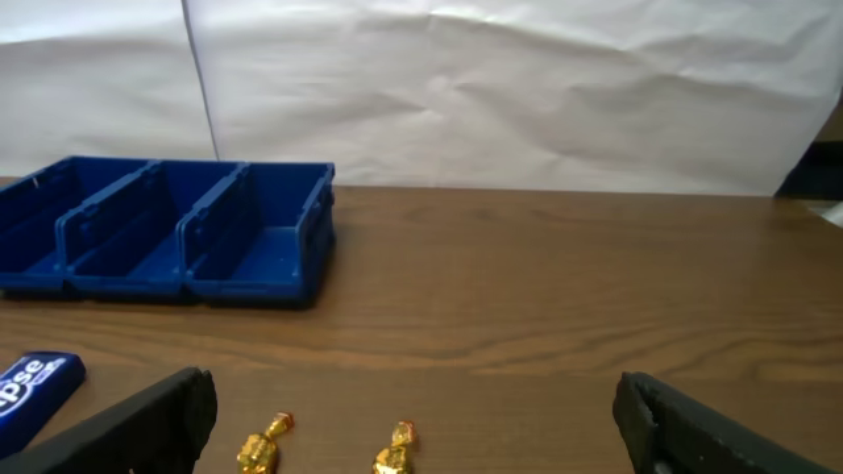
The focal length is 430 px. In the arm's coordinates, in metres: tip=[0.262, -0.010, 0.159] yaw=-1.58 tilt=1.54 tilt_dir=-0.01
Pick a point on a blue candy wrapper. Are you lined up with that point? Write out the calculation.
Blue candy wrapper: at (32, 386)
Going straight down, the gripper lands: below the picture
Offset right in the picture ≈ -0.247 m
Offset up in the picture ≈ 0.115 m
Picture right, in the arm's axes = (cos(yaw), sin(yaw)) = (cos(-1.58), sin(-1.58)) = (-0.009, -1.000)
Picture up, in the arm's axes = (-sin(yaw), cos(yaw)) = (1.000, -0.009)
Move = offset right × picture right + offset up × picture up = -0.247 × (-0.009, -1.000) + 0.115 × (1.000, -0.009) = (0.117, 0.246) m
New position = tip + move = (0.262, -0.010) + (0.117, 0.246) = (0.379, 0.236) m
Distance to move = √(0.117² + 0.246²) = 0.272 m
Lined up (within 0.02 m)? 0.272 ≥ 0.02, so no
